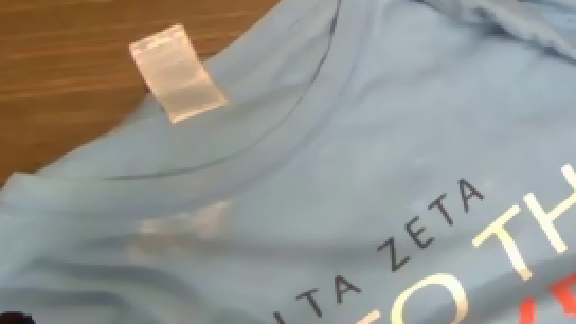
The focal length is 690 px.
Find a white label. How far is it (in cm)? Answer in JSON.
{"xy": [172, 75], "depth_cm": 32.3}
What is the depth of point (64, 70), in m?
0.316
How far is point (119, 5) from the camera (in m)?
0.326
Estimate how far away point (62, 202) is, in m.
0.297
